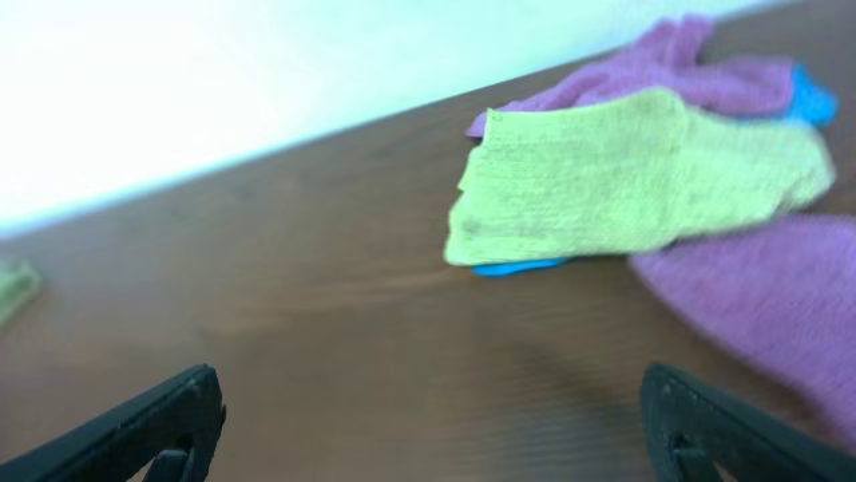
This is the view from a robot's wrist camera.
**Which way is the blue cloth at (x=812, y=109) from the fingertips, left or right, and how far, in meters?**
right 0.307

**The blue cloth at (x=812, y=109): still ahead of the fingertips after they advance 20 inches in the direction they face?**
no

